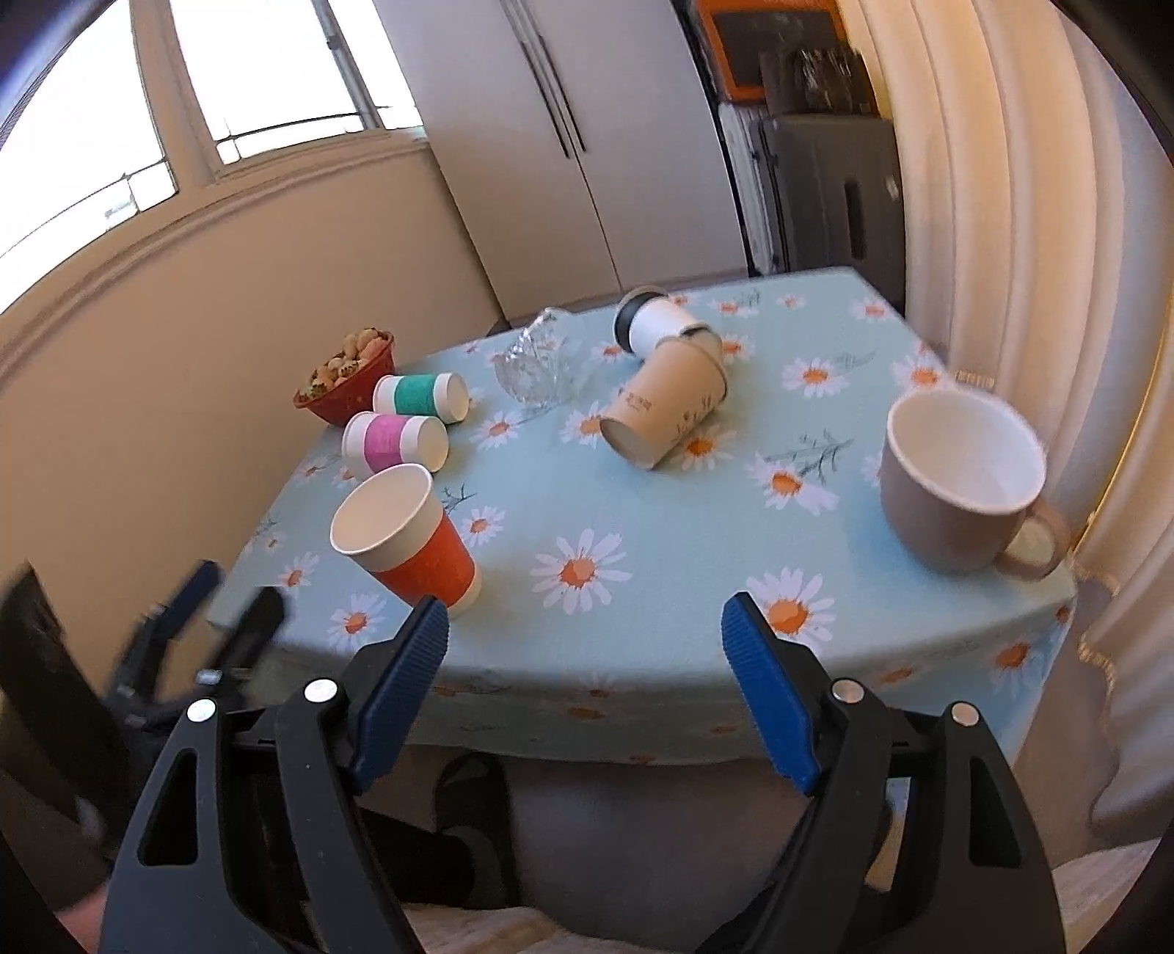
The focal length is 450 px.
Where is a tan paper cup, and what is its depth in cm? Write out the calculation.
Pixel: (679, 385)
Opposite edges: (616, 451), (708, 353)
Size in pixels = √((708 − 616)² + (451 − 353)²) = 134 px
Physical size ≈ 10.1 cm
Distance from the camera = focal length × physical size / size in pixels = 450 × 10.1 / 134 = 33.9 cm
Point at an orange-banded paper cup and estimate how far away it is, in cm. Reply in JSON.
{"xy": [405, 544], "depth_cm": 23.7}
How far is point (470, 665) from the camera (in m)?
0.261
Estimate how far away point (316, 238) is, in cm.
87.2
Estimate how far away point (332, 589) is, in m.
0.354
